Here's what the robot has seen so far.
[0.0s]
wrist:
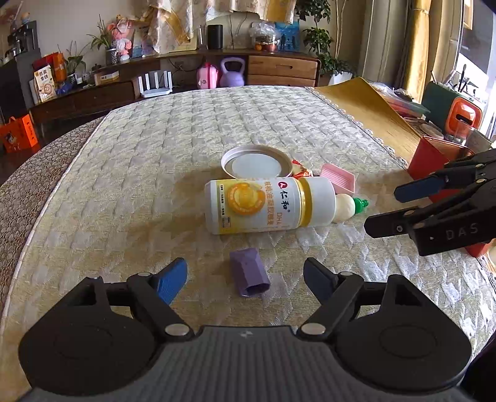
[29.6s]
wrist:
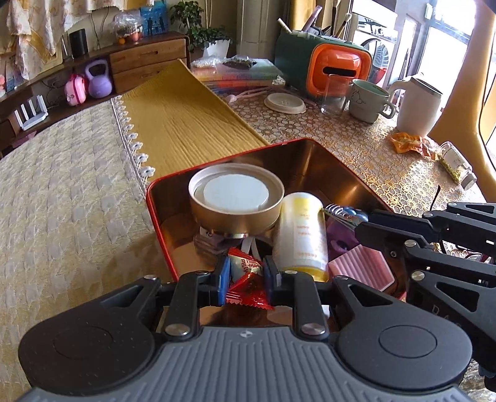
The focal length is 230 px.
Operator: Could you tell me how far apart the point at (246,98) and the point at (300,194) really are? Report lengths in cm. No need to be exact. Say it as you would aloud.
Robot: thirty-three centimetres
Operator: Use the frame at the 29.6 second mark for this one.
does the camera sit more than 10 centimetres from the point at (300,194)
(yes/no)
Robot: yes
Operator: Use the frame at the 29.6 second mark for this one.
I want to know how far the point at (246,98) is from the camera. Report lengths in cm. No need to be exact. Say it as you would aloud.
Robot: forty-five centimetres
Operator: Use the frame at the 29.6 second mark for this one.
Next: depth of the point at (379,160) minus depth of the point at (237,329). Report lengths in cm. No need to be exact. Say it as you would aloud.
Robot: twenty-eight centimetres
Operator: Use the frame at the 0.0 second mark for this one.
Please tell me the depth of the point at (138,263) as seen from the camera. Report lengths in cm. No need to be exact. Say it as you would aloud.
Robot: eighteen centimetres
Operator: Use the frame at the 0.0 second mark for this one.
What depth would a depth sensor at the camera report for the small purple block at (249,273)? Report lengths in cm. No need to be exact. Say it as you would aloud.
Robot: sixteen centimetres
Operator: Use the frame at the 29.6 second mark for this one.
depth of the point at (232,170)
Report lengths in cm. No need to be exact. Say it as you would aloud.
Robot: twenty-one centimetres
